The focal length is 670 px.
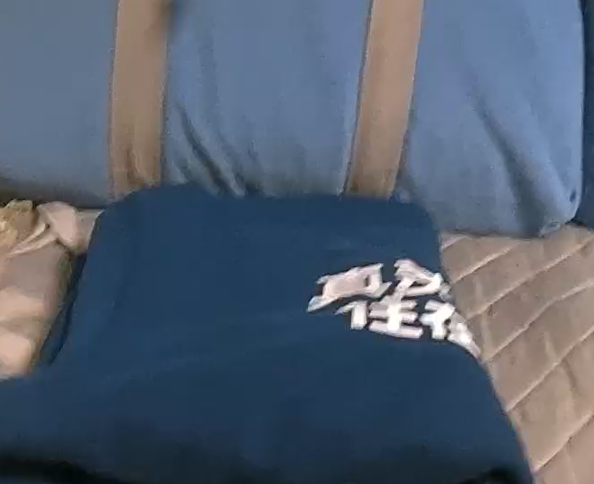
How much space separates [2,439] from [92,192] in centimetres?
35.8

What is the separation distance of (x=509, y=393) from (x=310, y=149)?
270 mm

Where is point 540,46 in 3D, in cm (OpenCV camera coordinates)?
(21.2, -18.2, 55.2)

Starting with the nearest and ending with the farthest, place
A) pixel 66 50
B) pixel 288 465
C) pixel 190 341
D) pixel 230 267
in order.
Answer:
pixel 288 465, pixel 190 341, pixel 230 267, pixel 66 50

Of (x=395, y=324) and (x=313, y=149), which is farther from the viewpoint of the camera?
(x=313, y=149)

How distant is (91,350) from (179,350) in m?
0.066

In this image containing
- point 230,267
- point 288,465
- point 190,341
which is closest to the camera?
point 288,465

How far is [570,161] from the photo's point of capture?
565mm

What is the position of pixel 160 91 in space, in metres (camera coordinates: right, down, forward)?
(-0.112, -0.127, 0.538)

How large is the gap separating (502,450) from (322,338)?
0.096 metres

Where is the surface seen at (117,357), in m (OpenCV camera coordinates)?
(-0.087, 0.053, 0.310)

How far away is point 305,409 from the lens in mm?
256

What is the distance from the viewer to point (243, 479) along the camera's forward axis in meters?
0.251

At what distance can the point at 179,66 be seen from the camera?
1.753 feet

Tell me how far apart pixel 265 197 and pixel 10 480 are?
1.064ft

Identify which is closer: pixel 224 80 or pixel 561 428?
pixel 561 428

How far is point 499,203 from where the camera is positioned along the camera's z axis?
0.574 meters

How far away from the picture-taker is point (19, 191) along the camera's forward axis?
0.563 m

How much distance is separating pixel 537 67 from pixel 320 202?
229 mm

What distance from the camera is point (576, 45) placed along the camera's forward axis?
1.857ft

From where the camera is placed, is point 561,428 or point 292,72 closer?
point 561,428

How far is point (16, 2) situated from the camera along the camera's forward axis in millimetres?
516

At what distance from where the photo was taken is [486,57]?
54.6cm
